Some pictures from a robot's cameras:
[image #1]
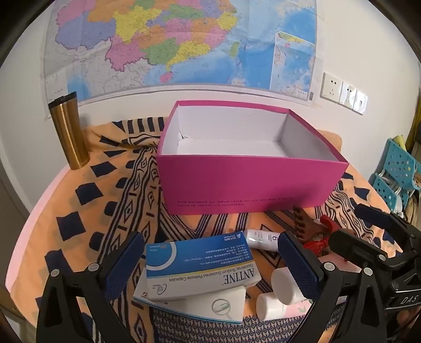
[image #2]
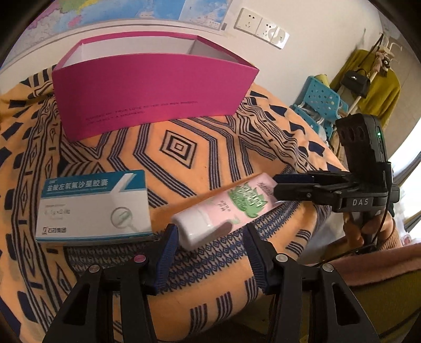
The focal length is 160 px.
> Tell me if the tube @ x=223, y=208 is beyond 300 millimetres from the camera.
No.
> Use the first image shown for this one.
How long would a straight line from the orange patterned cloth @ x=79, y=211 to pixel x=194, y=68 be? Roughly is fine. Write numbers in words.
Four hundred six millimetres.
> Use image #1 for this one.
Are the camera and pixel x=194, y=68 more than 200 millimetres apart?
Yes.
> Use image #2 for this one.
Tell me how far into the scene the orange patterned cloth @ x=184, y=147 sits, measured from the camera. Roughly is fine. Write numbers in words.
Two hundred two millimetres.
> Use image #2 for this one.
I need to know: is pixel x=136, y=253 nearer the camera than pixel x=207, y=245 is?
Yes.
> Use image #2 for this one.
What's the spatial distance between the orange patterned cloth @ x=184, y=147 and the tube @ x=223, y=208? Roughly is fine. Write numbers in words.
One hundred five millimetres.
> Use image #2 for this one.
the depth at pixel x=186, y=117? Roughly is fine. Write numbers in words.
Two hundred thirty-eight millimetres.
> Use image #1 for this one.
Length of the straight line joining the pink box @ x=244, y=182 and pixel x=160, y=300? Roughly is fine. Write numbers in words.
One hundred sixty-three millimetres.
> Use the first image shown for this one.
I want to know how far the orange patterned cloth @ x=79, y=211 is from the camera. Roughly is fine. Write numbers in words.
Two hundred nineteen millimetres.
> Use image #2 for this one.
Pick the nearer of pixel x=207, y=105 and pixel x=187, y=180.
Pixel x=187, y=180.
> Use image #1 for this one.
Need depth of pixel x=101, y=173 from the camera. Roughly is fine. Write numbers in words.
Three hundred four millimetres.
